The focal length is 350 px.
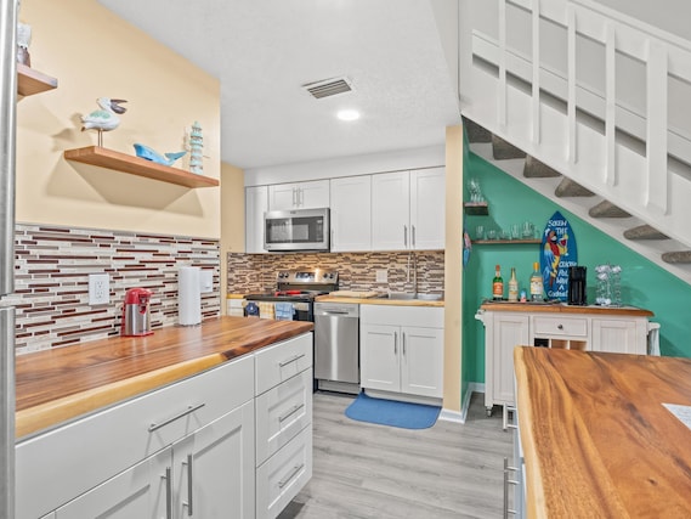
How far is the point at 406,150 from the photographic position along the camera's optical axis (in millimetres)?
3258

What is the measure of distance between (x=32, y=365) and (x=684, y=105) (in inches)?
161

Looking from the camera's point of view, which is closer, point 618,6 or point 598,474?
point 598,474

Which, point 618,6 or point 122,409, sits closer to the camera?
point 122,409

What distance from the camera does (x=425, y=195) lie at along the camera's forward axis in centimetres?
316

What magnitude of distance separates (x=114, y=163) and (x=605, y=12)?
107 inches

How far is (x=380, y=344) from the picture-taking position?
3107 mm

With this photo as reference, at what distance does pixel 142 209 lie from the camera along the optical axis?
1.66 m

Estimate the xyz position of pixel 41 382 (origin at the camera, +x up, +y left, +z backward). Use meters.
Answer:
(-0.32, 0.79, -0.94)

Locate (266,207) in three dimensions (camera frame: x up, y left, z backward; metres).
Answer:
(0.57, 0.86, -3.89)

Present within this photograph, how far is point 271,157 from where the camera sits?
353 centimetres

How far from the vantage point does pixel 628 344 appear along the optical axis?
2372mm

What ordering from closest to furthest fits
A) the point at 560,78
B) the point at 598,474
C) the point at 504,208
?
the point at 598,474, the point at 560,78, the point at 504,208

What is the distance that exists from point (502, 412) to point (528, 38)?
2.94 metres

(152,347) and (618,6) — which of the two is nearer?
(152,347)

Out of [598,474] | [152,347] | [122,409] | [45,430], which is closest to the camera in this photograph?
[598,474]

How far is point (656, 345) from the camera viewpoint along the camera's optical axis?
240 centimetres

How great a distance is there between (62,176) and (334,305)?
2275 millimetres

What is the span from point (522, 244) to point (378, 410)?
6.44 ft

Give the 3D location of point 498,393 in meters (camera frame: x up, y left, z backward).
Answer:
(-1.04, -1.19, -2.68)

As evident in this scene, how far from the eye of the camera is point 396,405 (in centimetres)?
303

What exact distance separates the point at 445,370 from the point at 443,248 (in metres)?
1.00

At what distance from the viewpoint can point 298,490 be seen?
1.68 metres
